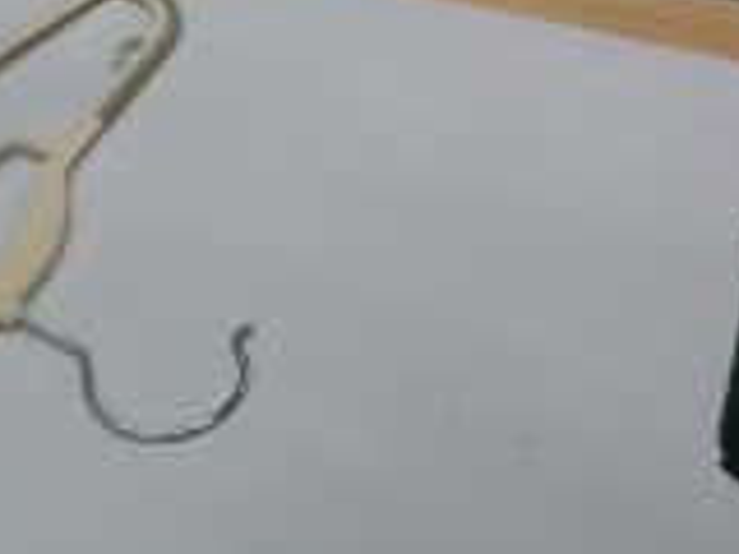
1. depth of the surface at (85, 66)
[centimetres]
41.9 centimeters
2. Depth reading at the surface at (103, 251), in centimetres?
32.8 centimeters
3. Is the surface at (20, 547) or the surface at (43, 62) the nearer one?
The surface at (20, 547)
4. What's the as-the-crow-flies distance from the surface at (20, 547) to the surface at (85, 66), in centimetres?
24.1 centimeters
